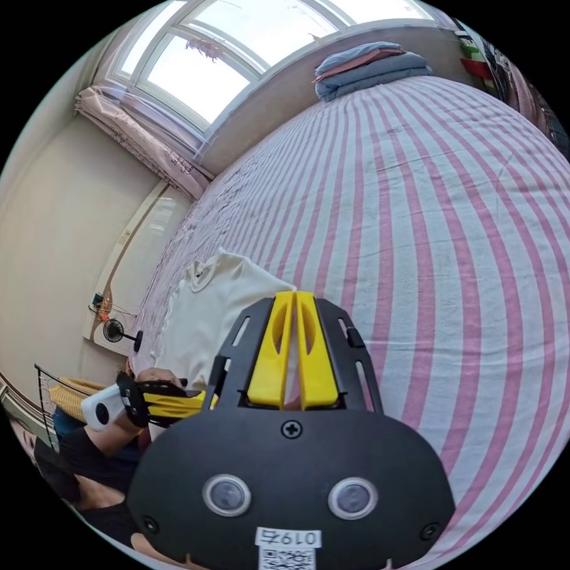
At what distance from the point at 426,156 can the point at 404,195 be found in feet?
0.310

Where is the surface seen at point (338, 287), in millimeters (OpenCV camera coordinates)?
(58, 3, 187)

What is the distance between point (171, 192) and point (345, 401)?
8.210ft

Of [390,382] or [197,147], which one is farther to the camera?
[197,147]

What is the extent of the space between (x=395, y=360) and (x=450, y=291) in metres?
0.073

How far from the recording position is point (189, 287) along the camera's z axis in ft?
1.873

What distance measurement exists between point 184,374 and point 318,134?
800 mm

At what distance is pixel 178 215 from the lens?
183.1cm

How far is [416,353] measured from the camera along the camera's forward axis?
0.106 m

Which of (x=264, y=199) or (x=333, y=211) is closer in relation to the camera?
(x=333, y=211)

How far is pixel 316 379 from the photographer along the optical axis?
0.208 ft

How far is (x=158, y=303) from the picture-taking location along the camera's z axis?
37.94 inches

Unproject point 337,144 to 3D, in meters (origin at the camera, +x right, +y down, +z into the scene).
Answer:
(0.125, -0.347, 0.346)

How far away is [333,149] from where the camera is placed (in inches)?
13.52

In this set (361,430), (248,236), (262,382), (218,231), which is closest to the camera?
(361,430)

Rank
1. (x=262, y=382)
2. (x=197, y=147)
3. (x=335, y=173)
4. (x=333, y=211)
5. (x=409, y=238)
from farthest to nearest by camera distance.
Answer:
(x=197, y=147)
(x=335, y=173)
(x=333, y=211)
(x=409, y=238)
(x=262, y=382)

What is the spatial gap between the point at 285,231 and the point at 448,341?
28.5 cm

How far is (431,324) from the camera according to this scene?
10.7cm

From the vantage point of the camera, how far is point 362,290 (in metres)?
0.165

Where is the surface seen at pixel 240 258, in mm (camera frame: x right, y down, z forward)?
(-95, -57, 366)

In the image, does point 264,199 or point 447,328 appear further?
point 264,199

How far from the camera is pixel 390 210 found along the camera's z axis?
180mm

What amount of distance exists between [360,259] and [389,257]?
0.108 ft
